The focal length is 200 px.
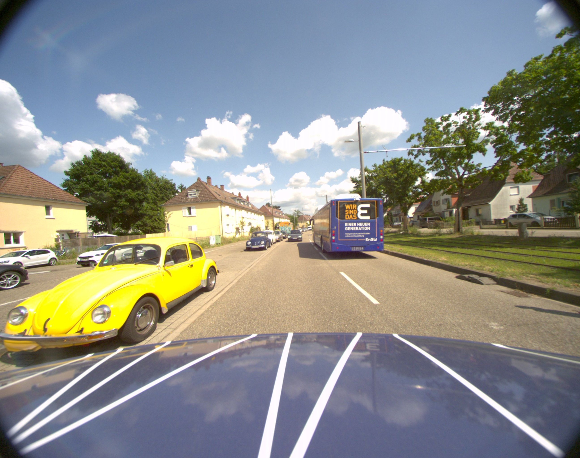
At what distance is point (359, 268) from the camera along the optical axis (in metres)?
8.24

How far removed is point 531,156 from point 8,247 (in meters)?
42.8

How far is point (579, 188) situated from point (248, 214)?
146 feet

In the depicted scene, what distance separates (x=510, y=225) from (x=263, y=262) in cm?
2738

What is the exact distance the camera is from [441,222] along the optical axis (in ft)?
108

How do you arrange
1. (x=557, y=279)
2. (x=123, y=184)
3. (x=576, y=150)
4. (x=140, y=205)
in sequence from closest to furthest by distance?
(x=557, y=279)
(x=576, y=150)
(x=123, y=184)
(x=140, y=205)

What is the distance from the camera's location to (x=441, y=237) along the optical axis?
742 inches

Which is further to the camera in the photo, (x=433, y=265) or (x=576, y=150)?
(x=576, y=150)

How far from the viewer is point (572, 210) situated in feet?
65.0

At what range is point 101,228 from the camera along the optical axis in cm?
3362

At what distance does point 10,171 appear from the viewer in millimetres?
21509

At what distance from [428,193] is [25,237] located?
4594 centimetres

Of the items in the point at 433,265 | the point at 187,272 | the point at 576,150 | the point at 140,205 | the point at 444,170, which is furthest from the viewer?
the point at 140,205

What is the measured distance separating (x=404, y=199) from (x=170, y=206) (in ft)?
110

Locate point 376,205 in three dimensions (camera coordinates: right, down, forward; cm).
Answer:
(370, -109, 879)

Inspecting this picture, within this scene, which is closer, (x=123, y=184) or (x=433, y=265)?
(x=433, y=265)

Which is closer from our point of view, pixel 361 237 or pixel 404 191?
pixel 361 237

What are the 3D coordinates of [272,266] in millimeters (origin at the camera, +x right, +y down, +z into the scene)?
(-865, 1630, 9419)

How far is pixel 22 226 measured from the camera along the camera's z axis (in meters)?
19.9

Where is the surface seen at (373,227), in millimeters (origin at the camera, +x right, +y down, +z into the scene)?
(3494, -171, 8688)

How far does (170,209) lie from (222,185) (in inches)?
455

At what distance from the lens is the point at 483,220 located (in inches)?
1228

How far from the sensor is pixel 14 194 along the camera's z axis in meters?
19.5
